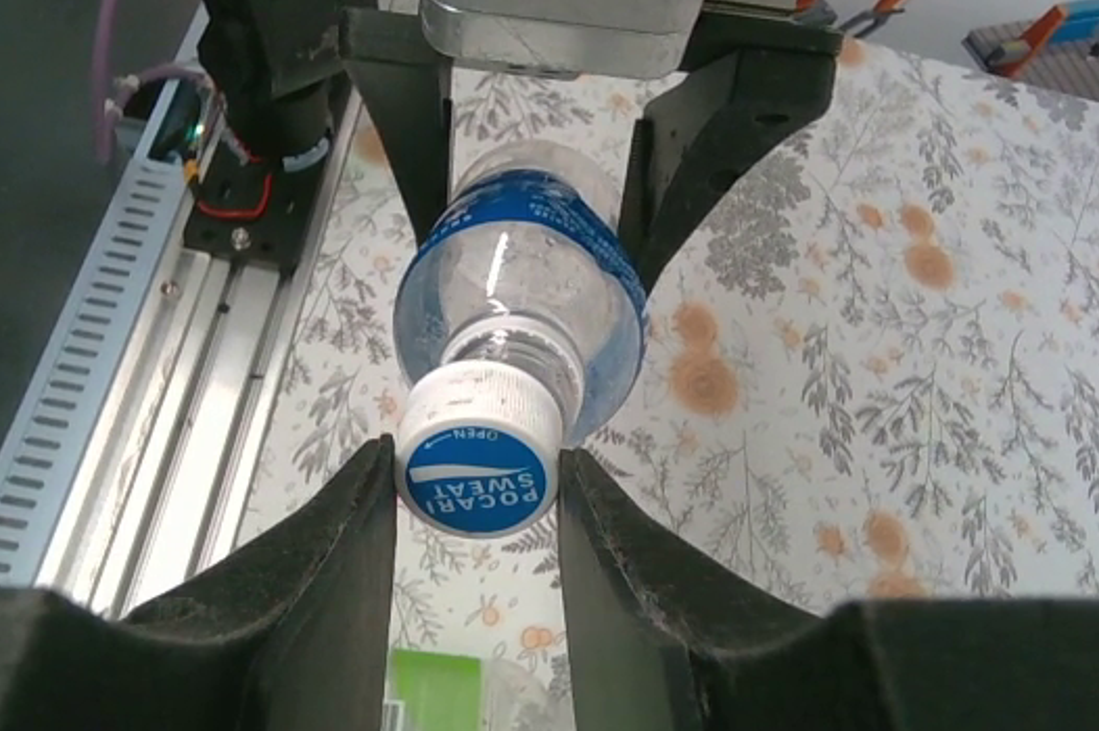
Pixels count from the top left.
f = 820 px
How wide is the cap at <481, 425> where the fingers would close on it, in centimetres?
2.7 centimetres.
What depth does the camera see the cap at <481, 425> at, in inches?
5.3 inches.
